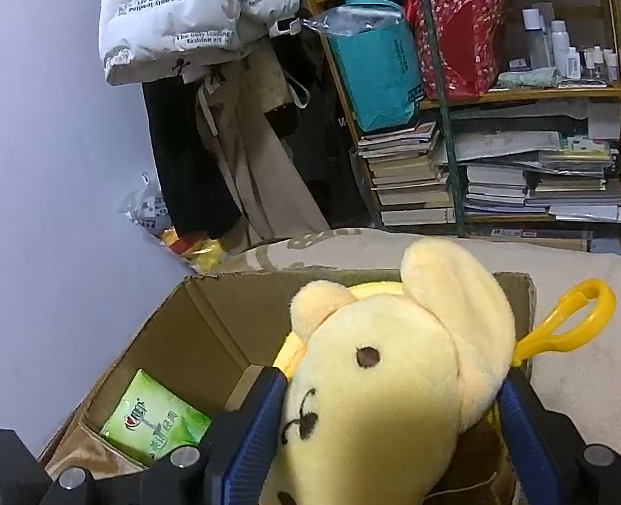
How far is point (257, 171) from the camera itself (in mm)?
1088

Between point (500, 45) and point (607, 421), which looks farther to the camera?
point (500, 45)

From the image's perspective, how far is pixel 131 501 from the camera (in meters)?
0.069

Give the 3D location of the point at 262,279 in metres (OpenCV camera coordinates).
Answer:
(-0.032, 0.017, 0.270)

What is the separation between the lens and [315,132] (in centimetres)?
111.9

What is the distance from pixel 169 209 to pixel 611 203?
1.139 meters

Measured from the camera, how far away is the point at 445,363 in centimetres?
9.5

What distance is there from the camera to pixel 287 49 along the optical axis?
1039 millimetres

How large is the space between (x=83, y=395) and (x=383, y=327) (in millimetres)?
1260

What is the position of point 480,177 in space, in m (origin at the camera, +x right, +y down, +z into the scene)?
(0.410, -0.189, 0.936)

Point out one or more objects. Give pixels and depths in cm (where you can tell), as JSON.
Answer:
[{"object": "shelf", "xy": [613, 27], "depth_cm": 59.8}, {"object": "yellow plastic clip", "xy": [573, 321]}, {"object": "yellow plush dog", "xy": [386, 401], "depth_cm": 9.2}]

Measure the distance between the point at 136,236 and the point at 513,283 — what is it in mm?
1182

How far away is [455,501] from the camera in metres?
0.100

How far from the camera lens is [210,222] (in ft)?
3.566

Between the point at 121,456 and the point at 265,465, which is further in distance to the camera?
the point at 121,456

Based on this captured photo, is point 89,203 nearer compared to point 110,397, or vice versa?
point 110,397

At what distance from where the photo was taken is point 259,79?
998 mm

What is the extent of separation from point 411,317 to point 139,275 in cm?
123.5
